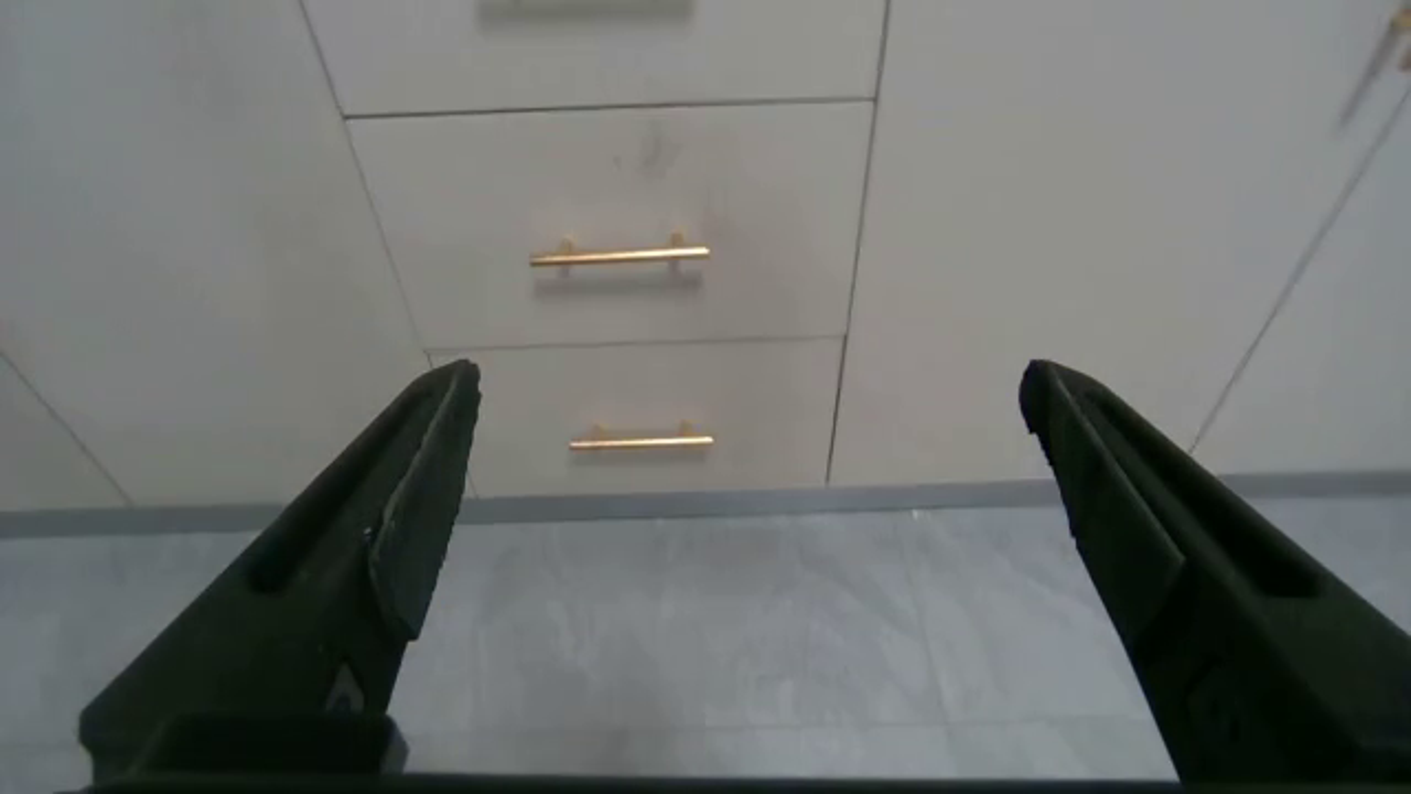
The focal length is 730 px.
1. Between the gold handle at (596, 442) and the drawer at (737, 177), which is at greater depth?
gold handle
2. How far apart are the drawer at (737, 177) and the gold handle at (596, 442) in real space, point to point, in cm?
34.8
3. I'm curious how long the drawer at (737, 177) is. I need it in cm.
41.9
